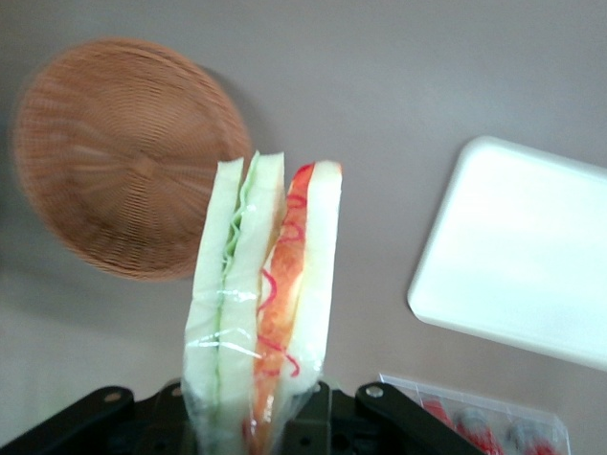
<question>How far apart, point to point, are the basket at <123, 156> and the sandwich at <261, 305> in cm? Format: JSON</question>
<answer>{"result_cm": 46.8}</answer>
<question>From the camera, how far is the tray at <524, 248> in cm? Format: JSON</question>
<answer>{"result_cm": 51.2}</answer>
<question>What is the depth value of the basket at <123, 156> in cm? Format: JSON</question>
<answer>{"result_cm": 49.8}</answer>
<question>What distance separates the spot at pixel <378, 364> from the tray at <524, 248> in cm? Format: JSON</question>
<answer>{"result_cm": 27.3}</answer>
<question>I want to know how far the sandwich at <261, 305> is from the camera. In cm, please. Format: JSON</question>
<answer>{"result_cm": 10.6}</answer>
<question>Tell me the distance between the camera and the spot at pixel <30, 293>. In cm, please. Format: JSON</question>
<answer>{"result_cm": 56.9}</answer>
